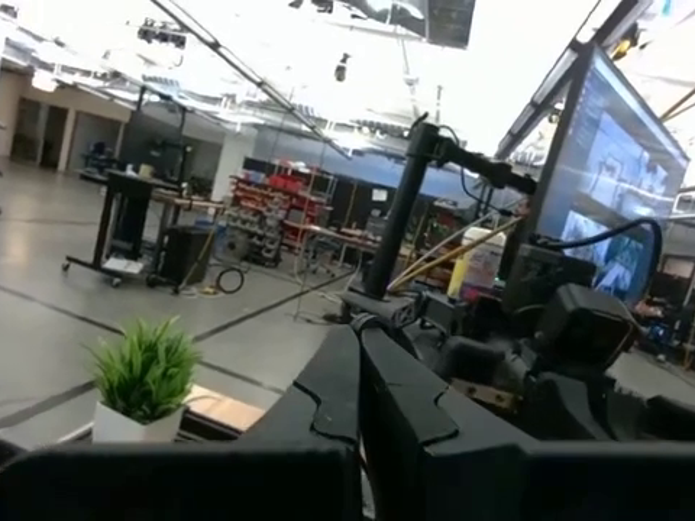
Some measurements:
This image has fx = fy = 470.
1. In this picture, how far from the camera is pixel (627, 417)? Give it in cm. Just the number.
30.3
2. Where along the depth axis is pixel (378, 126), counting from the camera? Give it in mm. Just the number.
5157
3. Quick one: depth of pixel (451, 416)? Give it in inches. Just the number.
2.6
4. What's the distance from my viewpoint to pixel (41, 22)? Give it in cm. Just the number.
493.9
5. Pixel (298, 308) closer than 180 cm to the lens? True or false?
false
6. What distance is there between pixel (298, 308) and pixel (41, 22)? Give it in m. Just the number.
4.298
